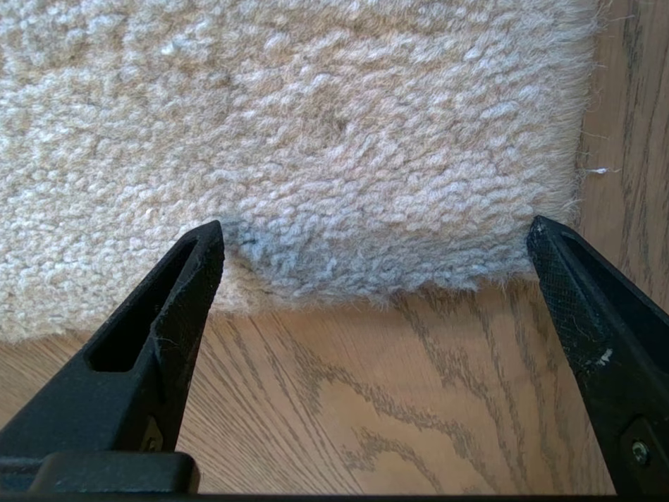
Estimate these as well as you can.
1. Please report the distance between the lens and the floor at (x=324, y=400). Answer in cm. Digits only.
21.7
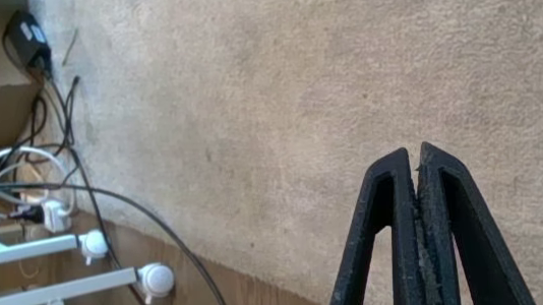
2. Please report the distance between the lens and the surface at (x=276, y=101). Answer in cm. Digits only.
71.5
